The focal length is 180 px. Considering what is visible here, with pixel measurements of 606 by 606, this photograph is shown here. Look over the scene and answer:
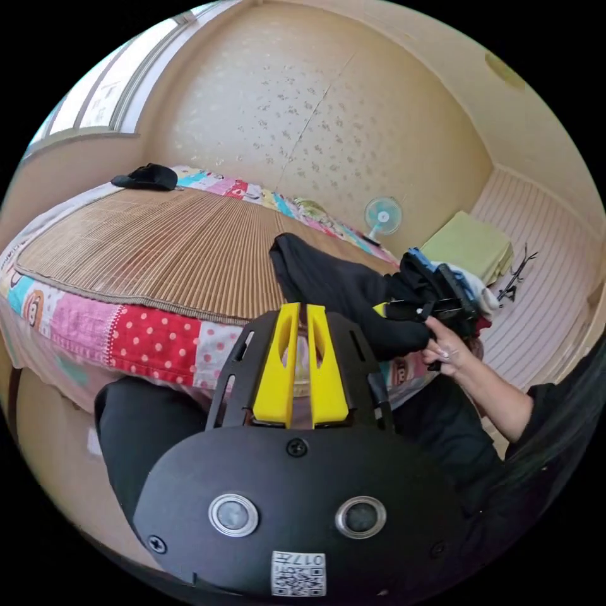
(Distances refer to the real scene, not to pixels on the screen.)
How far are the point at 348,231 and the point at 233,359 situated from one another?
5.345 feet

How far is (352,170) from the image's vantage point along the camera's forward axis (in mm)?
1334

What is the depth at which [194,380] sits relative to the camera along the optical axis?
0.564ft

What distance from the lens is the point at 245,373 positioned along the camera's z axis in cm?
7.4

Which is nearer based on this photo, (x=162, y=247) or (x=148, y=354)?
(x=148, y=354)

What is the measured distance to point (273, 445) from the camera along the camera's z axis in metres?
0.05

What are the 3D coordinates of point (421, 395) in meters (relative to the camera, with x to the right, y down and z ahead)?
(0.343, 0.256, 0.424)

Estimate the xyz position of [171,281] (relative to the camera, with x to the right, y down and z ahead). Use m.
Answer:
(-0.199, -0.040, 0.220)

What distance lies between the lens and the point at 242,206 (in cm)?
68.2

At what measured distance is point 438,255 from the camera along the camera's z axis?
5.974ft

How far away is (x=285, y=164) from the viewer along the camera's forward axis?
1.23 metres

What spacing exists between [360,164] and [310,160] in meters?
0.48

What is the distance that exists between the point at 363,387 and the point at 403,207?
87.77 inches

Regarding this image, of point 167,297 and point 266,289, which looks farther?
point 266,289

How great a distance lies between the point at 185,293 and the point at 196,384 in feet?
0.41

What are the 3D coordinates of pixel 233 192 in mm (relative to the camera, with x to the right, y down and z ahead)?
(-406, -658, 845)

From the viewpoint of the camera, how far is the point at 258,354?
0.08 m

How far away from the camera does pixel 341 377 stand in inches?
2.93

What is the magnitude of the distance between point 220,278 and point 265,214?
0.57 m

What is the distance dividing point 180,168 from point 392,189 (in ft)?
6.41

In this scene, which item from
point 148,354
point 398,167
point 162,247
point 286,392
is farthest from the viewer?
point 398,167

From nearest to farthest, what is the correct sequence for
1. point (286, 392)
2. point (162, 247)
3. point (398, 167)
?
point (286, 392)
point (162, 247)
point (398, 167)
